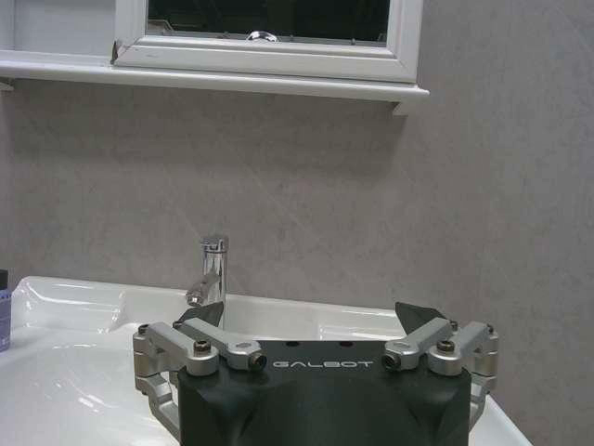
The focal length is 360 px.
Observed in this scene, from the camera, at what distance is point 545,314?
26.69 inches

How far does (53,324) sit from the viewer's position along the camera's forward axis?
0.651 metres

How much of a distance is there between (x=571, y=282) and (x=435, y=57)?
48.7 cm

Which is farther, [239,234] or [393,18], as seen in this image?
[239,234]

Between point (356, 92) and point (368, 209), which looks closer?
point (356, 92)

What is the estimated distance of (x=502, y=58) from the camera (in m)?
0.645

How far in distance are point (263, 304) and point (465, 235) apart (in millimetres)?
401

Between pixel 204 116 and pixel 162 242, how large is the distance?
0.258m

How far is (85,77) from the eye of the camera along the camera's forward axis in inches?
23.05

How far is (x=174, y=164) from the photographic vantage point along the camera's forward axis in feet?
2.291

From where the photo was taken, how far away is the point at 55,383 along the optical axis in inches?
21.74

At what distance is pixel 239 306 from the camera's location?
0.689 metres

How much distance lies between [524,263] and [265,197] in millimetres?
501

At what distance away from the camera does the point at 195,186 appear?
699 mm

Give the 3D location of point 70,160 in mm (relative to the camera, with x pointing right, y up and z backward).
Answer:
(-439, 128, -712)

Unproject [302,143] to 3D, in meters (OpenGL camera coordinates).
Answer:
(0.018, 0.153, -0.679)

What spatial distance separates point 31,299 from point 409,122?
0.786 metres

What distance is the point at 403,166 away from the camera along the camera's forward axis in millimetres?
671

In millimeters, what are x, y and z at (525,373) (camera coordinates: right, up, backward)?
(449, -286, -689)

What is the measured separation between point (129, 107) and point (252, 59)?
0.286 meters
